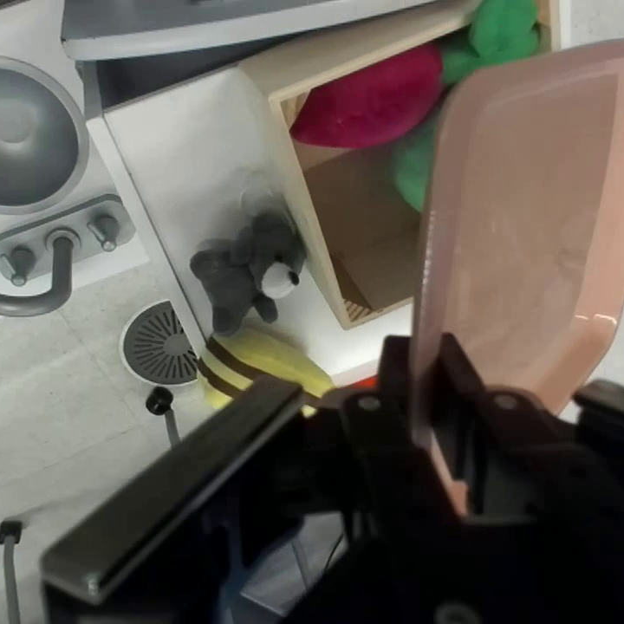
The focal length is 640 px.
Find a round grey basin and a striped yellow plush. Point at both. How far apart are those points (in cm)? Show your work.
Round grey basin: pixel (2, 139), depth ≈ 66.9 cm
Striped yellow plush: pixel (241, 356), depth ≈ 35.0 cm
Difference in the image plane ≈ 35.1 cm
Depth difference = 66.9 - 35.0 = 31.9 cm
Total distance = sqrt(difference in the image plane^2 + depth difference^2) = sqrt(35.1^2 + 31.9^2) = 47.4 cm
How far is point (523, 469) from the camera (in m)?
0.105
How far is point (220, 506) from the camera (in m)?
0.097
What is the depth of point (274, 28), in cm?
25.5
